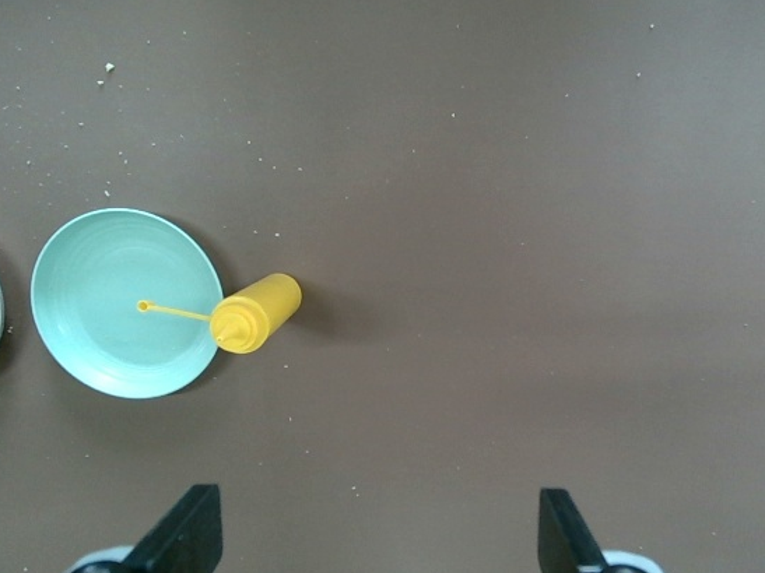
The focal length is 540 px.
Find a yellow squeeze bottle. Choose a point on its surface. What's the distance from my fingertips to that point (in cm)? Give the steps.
Where the fingertips would meet: pixel (386, 500), depth ≈ 16.4 cm
Yellow squeeze bottle: pixel (252, 313), depth ≈ 42.9 cm
Ahead = object depth - fingertip depth = 42.9 - 16.4 = 26.5 cm
Right of the fingertips ≈ -12.4 cm
Down from the fingertips ≈ -5.1 cm
Total distance = √(ahead² + right² + down²) = √(26.5² + (-12.4)² + (-5.1)²) = 29.7 cm
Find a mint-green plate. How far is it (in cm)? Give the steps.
Pixel: (112, 259)
Opposite edges: (115, 395), (135, 210)
Size in pixels = √((135 - 115)² + (395 - 210)²) = 186 px
Physical size ≈ 19.7 cm
Depth = focal length · physical size / size in pixels = 540 · 19.7 / 186 = 57.2 cm
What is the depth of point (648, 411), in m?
0.595
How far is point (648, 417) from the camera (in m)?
0.596
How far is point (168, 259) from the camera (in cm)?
55.7
